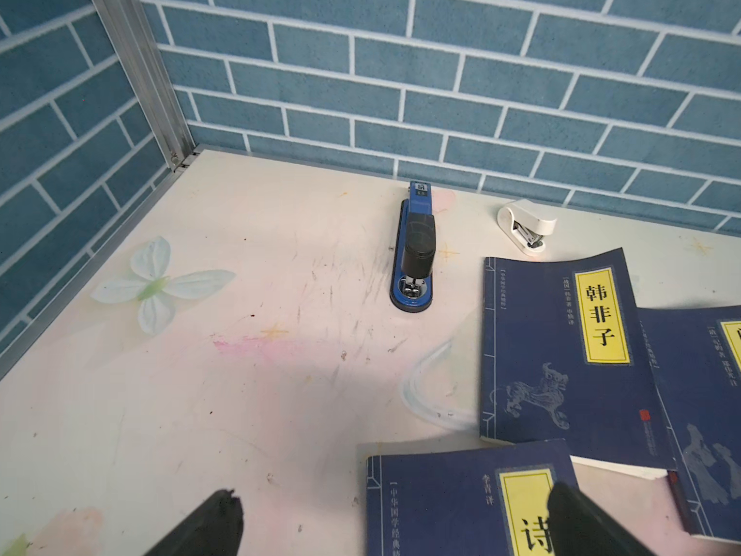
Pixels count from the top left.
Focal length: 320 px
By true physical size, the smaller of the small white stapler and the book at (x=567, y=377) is the small white stapler.
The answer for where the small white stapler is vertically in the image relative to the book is up.
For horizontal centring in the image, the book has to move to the left.
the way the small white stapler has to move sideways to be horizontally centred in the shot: left.
